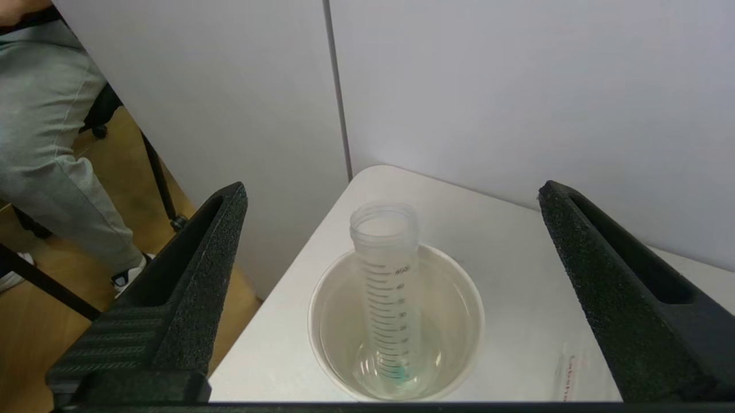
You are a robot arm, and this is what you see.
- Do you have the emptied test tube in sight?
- yes
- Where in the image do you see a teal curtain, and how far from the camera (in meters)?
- not visible
